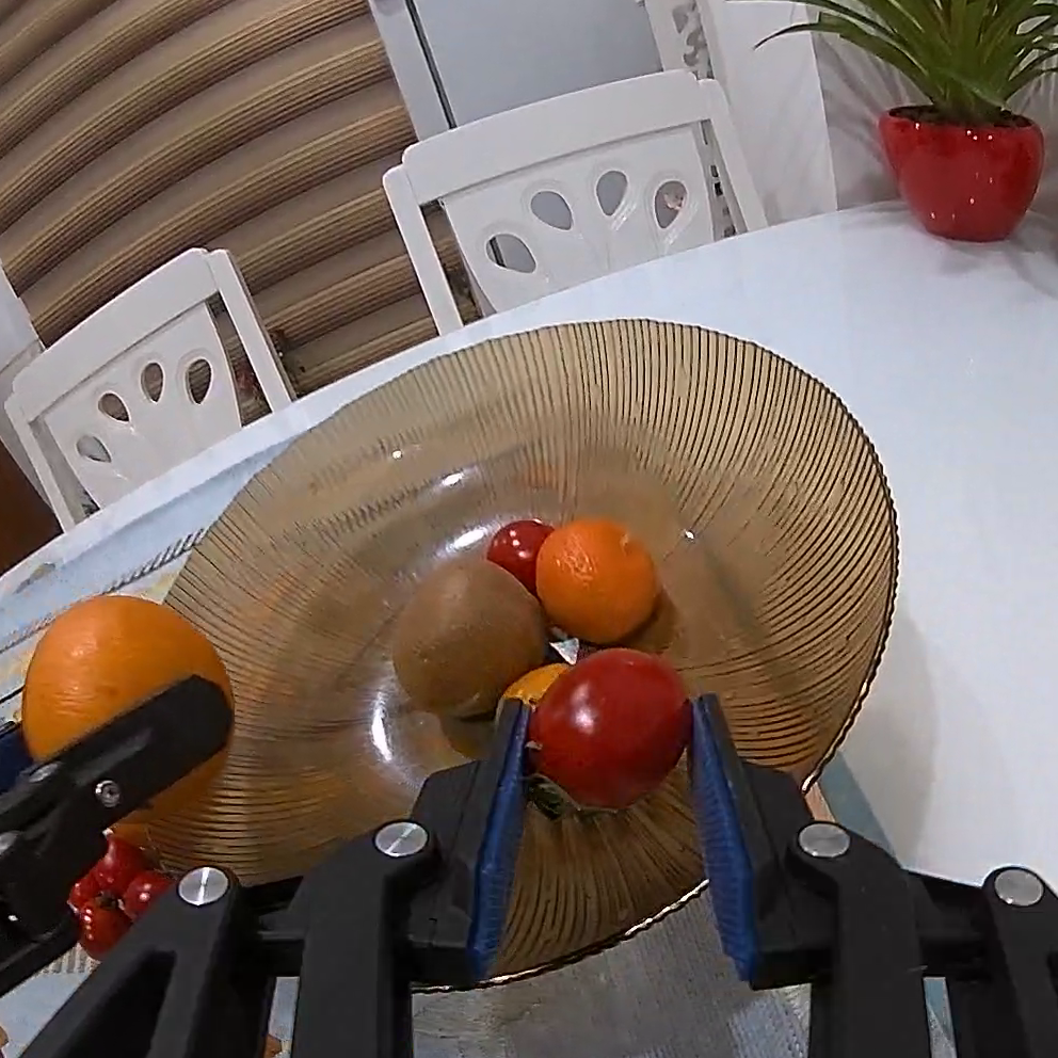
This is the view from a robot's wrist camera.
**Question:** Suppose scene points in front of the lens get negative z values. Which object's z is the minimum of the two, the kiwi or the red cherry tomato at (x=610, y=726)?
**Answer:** the kiwi

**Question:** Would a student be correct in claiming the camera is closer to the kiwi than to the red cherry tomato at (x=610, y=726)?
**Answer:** no

